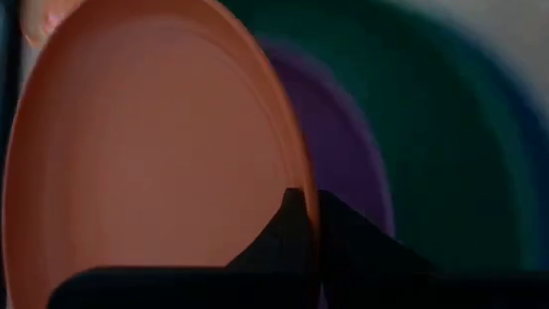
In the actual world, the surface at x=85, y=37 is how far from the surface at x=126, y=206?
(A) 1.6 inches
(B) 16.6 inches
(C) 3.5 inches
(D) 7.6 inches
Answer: (C)
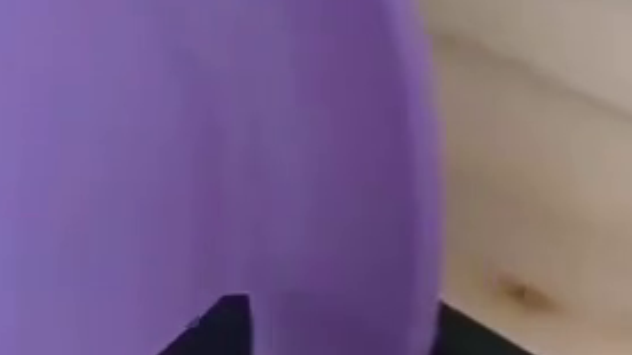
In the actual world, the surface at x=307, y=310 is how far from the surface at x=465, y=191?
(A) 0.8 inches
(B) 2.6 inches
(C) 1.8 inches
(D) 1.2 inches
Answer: (D)
